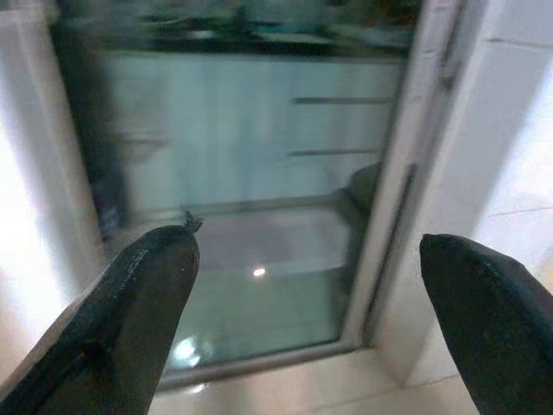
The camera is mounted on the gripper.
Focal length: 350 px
The surface at (x=304, y=347) appears at a camera distance of 96.3 centimeters.
The z-distance from the camera to the surface at (x=516, y=383) is 6.4 centimeters.
Relative to the camera, the surface at (x=187, y=293) sits at a depth of 9.5 centimeters.
Seen from the camera, the surface at (x=30, y=239) lies at a depth of 44.3 centimeters.
Measured from the camera, the surface at (x=448, y=102) is 68.1 centimeters away.
As the crow flies, the surface at (x=516, y=383) to the surface at (x=448, y=102) is 72.0 centimeters.
From the camera's viewpoint, the closer of the surface at (x=518, y=163) and the surface at (x=44, y=212) is the surface at (x=44, y=212).
Going straight from the surface at (x=44, y=212) to the surface at (x=304, y=347) covers 74.4 centimeters.
